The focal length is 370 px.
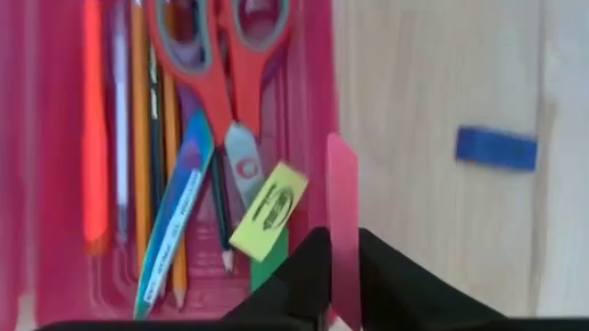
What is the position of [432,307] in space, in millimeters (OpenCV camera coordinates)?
(23, 24, 60)

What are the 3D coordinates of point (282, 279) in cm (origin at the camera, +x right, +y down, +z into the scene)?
(-0.2, 2.3, 7.3)

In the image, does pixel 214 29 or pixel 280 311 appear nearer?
pixel 280 311

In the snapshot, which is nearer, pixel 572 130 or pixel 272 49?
pixel 272 49

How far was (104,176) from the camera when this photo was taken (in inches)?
7.71

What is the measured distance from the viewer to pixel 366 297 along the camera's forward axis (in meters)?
0.087

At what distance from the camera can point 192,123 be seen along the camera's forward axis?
197 mm

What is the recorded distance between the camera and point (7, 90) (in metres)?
0.179

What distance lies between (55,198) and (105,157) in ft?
0.101

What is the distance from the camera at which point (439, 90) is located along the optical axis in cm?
22.4

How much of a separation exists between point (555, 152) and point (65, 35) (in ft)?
0.951

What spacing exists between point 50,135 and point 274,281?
0.553ft

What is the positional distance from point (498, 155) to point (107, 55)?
23.1 cm

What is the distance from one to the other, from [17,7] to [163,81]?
0.070m

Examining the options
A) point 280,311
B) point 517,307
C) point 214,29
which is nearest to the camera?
point 280,311

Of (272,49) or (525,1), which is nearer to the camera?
(272,49)

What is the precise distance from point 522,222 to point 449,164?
58mm

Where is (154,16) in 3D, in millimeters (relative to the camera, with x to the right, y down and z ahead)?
(-69, -74, 187)

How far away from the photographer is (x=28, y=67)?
18.1 cm

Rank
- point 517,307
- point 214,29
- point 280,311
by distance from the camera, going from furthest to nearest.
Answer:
point 517,307 > point 214,29 > point 280,311

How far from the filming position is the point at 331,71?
0.220 m

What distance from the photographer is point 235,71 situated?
19.1 centimetres

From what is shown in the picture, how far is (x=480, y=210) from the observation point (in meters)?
0.218
